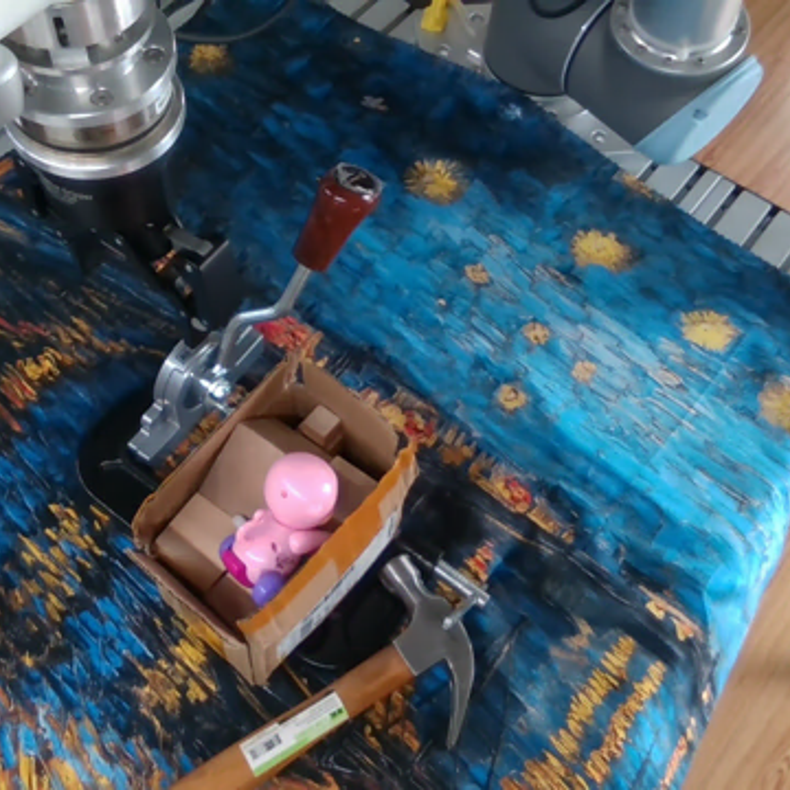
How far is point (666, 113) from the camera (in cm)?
86.5
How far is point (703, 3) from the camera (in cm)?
77.3
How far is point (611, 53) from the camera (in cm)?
87.1
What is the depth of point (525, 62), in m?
0.965
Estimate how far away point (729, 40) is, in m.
0.816
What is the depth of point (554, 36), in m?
0.916
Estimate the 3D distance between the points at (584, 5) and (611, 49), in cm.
5.8
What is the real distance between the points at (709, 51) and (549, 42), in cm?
15.5
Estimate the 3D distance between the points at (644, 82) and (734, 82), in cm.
7.2
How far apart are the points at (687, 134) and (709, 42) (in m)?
0.081
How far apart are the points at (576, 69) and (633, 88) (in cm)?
6.8
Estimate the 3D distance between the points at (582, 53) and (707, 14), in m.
0.138
